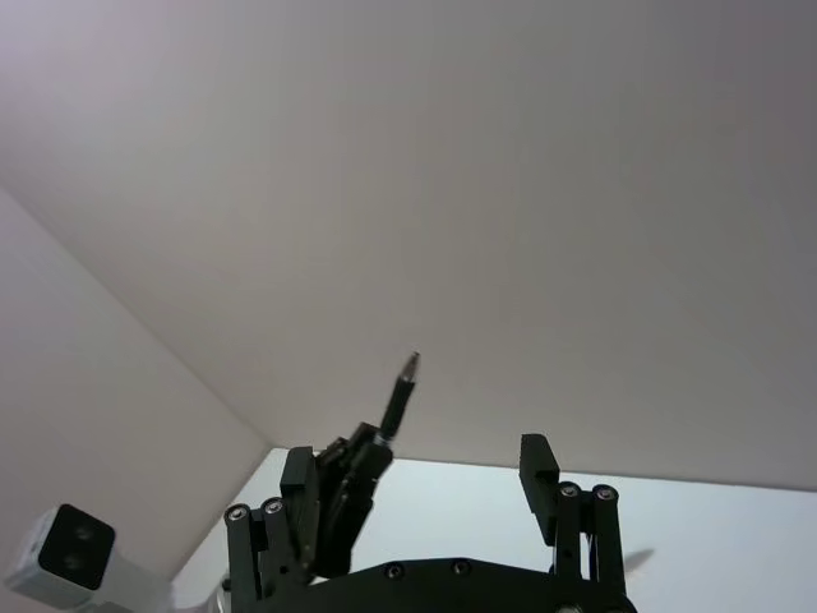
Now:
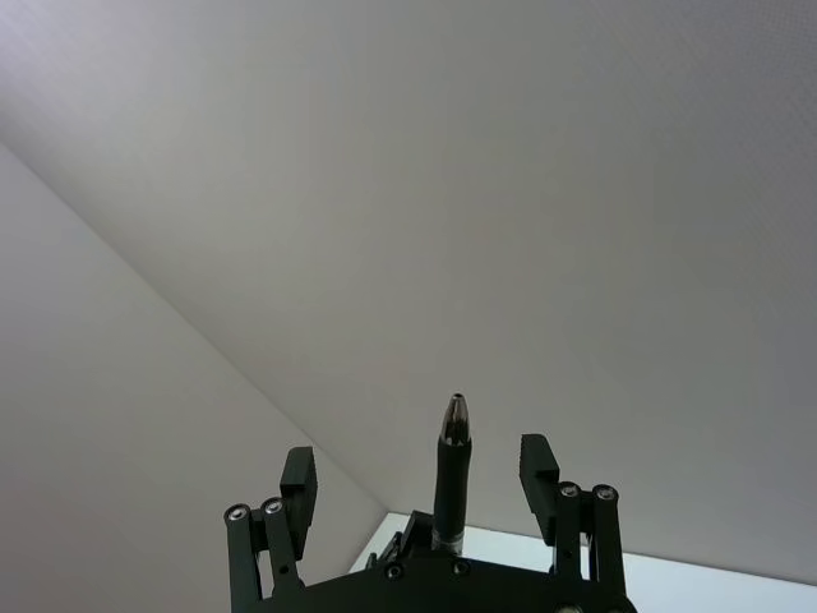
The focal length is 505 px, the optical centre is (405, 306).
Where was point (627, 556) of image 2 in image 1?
[477, 467]
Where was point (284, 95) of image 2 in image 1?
[241, 84]
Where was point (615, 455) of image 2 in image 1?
[475, 388]
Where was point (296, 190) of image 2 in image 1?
[237, 160]
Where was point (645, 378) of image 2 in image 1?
[499, 330]
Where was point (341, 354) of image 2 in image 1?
[255, 302]
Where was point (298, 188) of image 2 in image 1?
[239, 158]
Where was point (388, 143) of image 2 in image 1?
[329, 139]
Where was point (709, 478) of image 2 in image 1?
[535, 402]
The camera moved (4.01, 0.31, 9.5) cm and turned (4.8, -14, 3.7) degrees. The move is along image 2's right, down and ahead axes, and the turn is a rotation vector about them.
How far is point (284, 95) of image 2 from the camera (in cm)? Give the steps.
Same point in image 1: (241, 84)
Lens distortion: small
Without the rotation = (241, 84) rotated by (-4.8, 14, -3.7) degrees = (361, 148)
Parallax in x = 361 - 284 = 77 px
Pixels from centre = 361 - 405 = -44 px
Depth = (focal length · move right - pixels from centre · move ahead) / parallax = (505 · 4.01 - (-44) · 9.5) / 77 = (2025.05 - (-418)) / 77 = 2443.05 / 77 = 31.7 cm
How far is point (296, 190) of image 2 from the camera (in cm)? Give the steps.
Same point in image 1: (237, 160)
Lens distortion: small
Without the rotation = (237, 160) rotated by (-4.8, 14, -3.7) degrees = (361, 218)
Parallax in x = 361 - 296 = 65 px
Pixels from centre = 361 - 405 = -44 px
Depth = (focal length · move right - pixels from centre · move ahead) / parallax = (505 · 4.01 - (-44) · 9.5) / 65 = (2025.05 - (-418)) / 65 = 2443.05 / 65 = 37.6 cm
